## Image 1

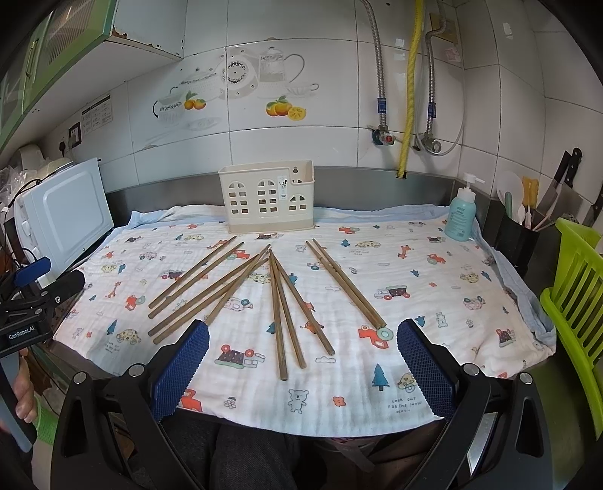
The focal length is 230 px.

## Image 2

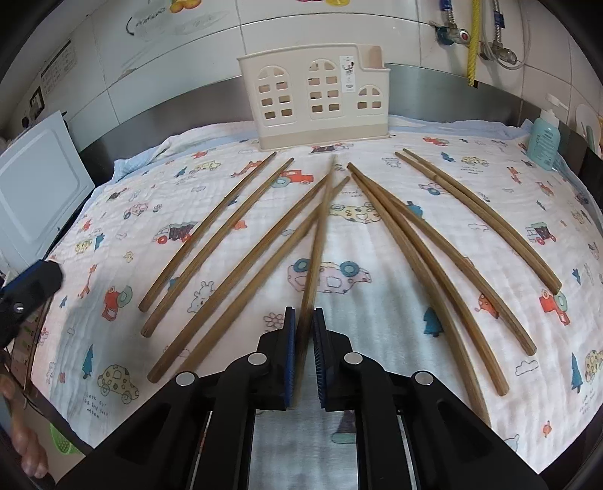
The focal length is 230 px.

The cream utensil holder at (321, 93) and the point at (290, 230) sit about 0.194 meters from each other.
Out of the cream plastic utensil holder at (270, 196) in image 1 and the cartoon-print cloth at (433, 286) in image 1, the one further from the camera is the cream plastic utensil holder.
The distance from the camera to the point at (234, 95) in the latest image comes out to 0.333 meters.
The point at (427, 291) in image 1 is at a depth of 0.323 meters.
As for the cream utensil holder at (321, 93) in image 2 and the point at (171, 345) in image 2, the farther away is the cream utensil holder at (321, 93) in image 2.
